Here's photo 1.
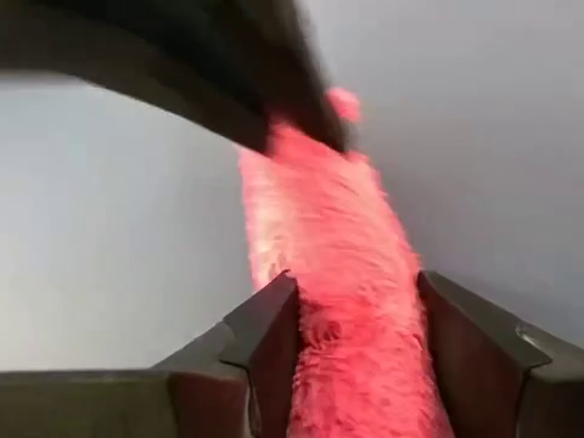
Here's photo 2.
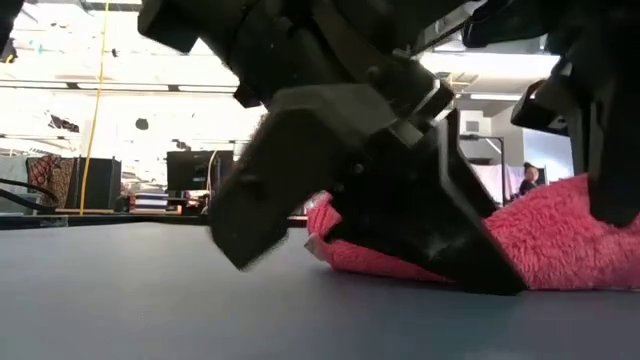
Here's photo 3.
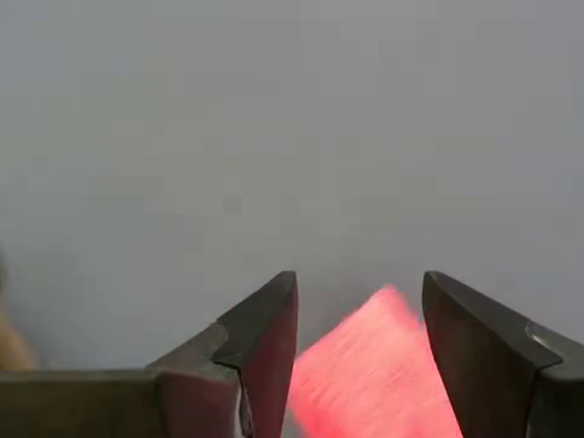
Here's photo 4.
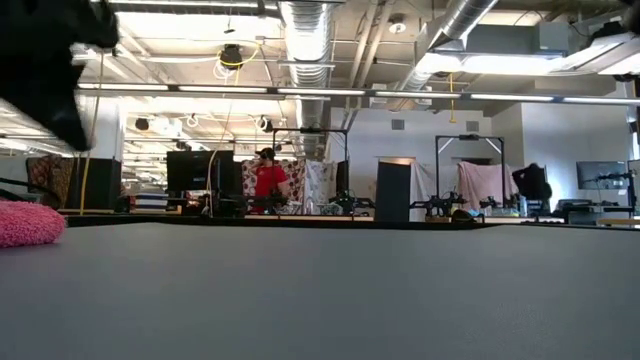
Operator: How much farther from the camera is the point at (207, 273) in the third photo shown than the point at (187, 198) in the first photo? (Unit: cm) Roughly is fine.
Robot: 5
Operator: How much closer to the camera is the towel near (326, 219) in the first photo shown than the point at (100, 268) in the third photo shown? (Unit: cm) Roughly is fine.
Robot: 11
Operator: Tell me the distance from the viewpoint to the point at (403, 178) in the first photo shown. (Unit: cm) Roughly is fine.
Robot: 11
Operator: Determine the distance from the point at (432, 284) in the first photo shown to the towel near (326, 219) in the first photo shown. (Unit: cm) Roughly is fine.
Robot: 3
